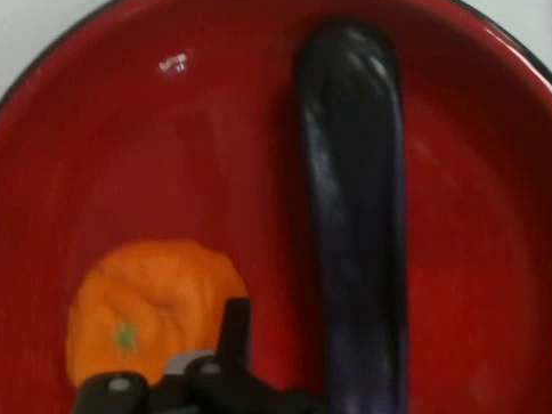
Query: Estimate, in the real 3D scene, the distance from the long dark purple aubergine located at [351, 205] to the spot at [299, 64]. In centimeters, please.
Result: Approximately 5.9 centimeters.
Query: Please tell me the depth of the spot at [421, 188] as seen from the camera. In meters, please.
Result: Approximately 0.270 meters.
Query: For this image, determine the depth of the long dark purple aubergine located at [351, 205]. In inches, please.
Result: Approximately 9.8 inches.
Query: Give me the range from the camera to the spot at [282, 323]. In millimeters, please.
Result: Approximately 271 millimeters.
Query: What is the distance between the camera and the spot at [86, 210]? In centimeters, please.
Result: Approximately 28.5 centimeters.
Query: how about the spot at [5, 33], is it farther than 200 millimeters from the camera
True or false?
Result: True.
